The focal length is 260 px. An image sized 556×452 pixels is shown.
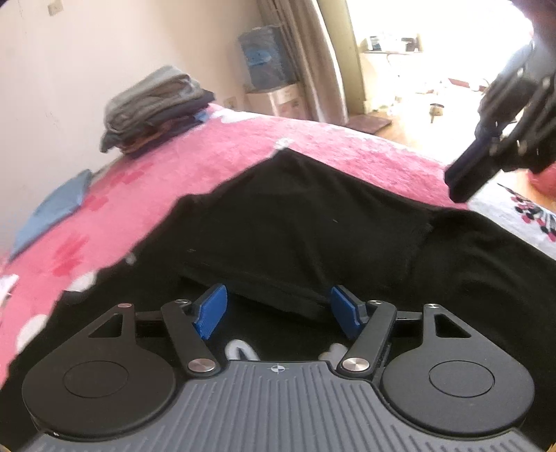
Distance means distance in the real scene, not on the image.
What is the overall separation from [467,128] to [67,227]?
2001 millimetres

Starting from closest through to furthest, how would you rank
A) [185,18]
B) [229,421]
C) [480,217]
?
1. [229,421]
2. [480,217]
3. [185,18]

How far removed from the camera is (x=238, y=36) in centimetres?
119.3

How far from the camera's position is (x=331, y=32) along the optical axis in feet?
3.934

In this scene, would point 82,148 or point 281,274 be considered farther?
point 82,148

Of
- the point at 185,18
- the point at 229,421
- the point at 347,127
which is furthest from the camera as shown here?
the point at 347,127

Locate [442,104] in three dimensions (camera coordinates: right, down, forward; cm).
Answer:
(121.4, -87.2, 145.9)

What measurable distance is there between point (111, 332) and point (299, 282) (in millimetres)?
126

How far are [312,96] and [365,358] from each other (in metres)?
1.530

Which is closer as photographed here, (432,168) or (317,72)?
(432,168)

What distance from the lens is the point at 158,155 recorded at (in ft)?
1.641

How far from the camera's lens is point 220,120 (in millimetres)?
553

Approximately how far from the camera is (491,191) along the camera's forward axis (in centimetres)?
18.3

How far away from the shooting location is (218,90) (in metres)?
1.392

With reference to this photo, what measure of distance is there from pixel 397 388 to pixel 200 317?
0.071m

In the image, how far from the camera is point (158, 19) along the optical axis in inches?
38.92

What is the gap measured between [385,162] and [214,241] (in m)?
0.197

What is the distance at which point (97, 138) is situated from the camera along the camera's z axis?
111.7 centimetres

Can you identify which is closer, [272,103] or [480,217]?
[480,217]

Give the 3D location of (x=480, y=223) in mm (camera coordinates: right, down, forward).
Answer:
(163, 0, 160)

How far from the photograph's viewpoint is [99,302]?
0.204m

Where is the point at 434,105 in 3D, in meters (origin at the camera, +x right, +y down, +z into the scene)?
(1.101, -0.824, 1.421)

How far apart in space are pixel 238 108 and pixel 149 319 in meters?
1.640
